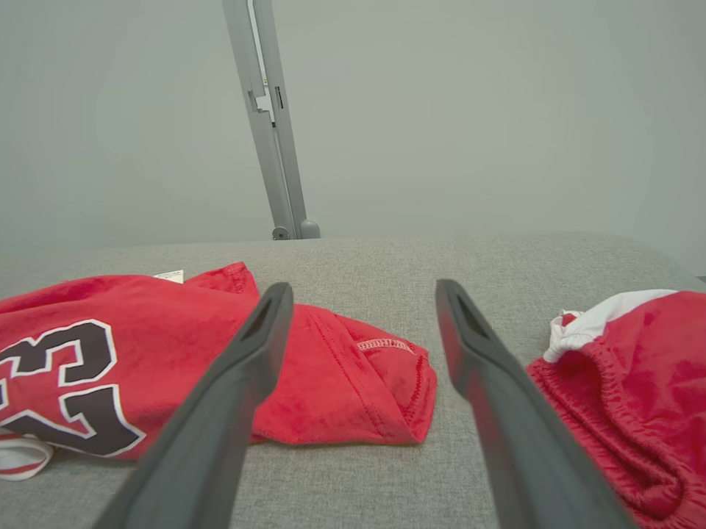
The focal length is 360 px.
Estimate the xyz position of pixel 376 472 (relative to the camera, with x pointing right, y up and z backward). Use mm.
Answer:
(13, -112, -195)

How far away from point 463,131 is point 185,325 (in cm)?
58.4

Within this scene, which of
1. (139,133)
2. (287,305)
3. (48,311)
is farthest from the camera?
(139,133)

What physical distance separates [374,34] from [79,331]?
585mm

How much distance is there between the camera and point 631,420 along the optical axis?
0.178m

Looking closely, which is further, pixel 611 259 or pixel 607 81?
pixel 607 81

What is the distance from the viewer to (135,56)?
609 millimetres

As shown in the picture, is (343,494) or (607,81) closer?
(343,494)

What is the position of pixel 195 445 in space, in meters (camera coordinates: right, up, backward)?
(-0.027, -0.031, -0.060)

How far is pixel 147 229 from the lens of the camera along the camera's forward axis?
79.1 cm

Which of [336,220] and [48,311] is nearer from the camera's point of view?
[48,311]

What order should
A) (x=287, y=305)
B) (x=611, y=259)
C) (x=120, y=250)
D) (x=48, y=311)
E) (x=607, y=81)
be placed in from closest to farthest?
(x=287, y=305) < (x=48, y=311) < (x=611, y=259) < (x=120, y=250) < (x=607, y=81)

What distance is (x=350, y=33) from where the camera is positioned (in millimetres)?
580

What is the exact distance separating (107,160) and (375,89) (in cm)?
54.7

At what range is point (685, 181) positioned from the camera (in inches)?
25.91

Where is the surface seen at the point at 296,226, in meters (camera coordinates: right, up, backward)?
(-0.121, 0.080, -0.775)

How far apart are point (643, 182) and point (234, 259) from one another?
736mm

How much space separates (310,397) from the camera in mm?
214

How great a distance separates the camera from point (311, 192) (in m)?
0.734

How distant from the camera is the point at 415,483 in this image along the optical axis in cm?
18.8

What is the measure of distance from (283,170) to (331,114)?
0.143 m

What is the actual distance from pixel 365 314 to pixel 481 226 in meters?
0.520

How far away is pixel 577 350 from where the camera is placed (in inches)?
7.82
